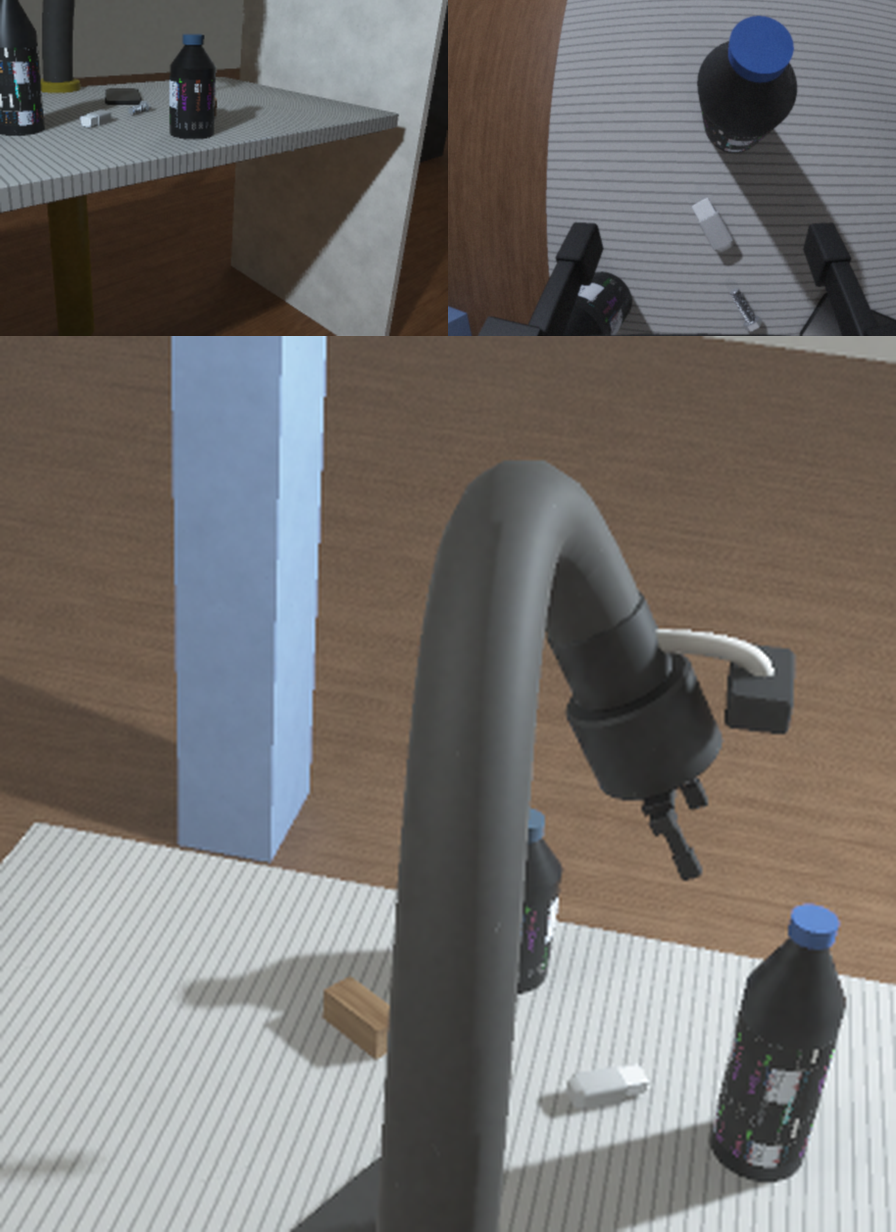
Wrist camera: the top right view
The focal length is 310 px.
Which object, the bolt @ (745, 311) or the spot at pixel (553, 163), has more distance to the camera?
1) the spot at pixel (553, 163) 2) the bolt @ (745, 311)
Answer:
1) the spot at pixel (553, 163)
The plug @ (713, 226) or the bottle @ (744, 98), which one's closer?
1) the plug 2) the bottle
Answer:
2) the bottle
Can you tell me whether the spot at pixel (533, 78) or the spot at pixel (886, 96) is closer to the camera?
1) the spot at pixel (886, 96) 2) the spot at pixel (533, 78)
Answer:
1) the spot at pixel (886, 96)
